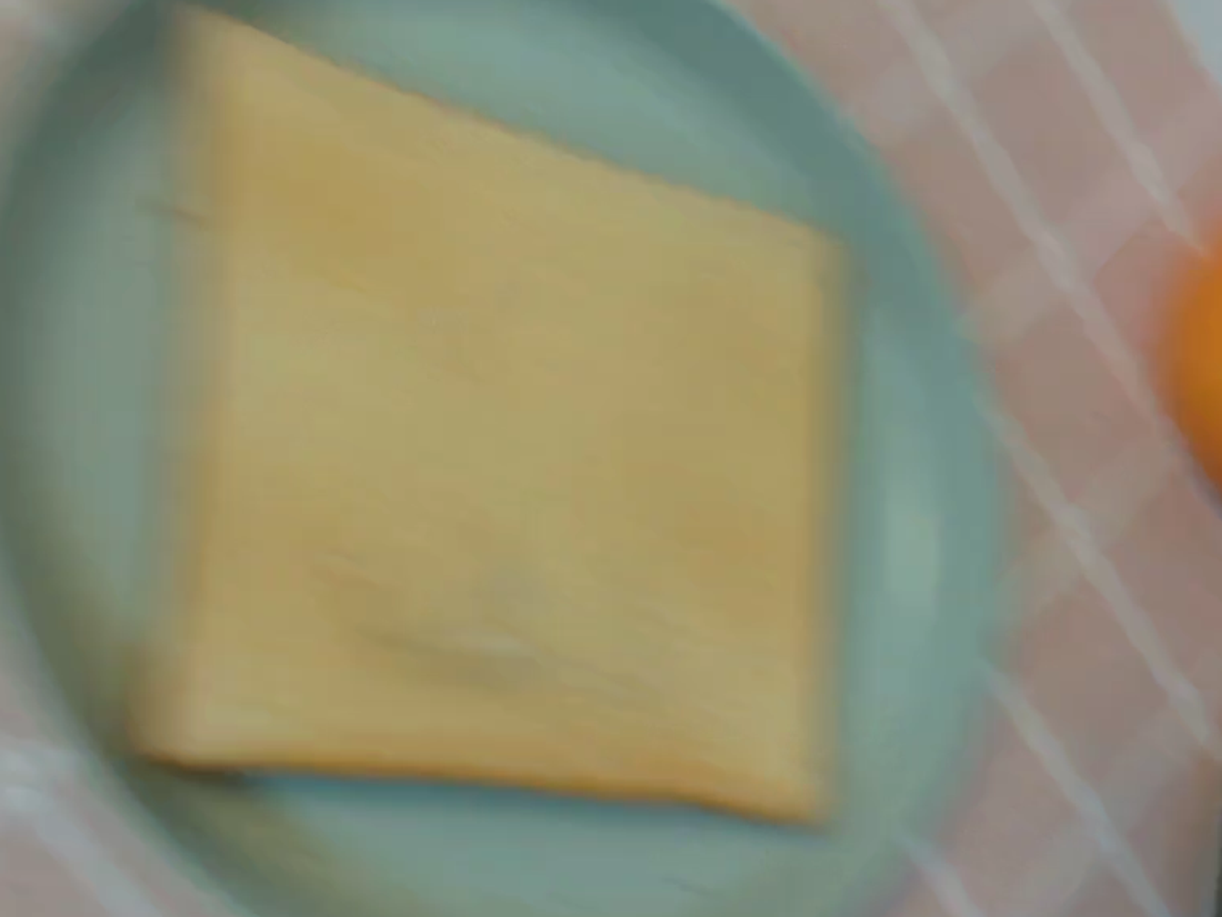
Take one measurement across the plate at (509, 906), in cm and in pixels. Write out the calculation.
Physical span ≈ 18.1 cm
Edges: (1, 613), (957, 322)
Span in the image = √((957 − 1)² + (613 − 322)²) = 999 px
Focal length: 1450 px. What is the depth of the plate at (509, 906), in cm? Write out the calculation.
Depth = focal length × physical span ÷ span in the image = 1450 × 18.1 ÷ 999 = 26.3 cm
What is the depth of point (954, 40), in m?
0.338
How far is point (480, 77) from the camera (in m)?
0.274
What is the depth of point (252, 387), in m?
0.231
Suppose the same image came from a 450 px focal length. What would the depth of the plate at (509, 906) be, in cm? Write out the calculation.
Depth = focal length × physical span ÷ span in the image = 450 × 18.1 ÷ 999 = 8.2 cm
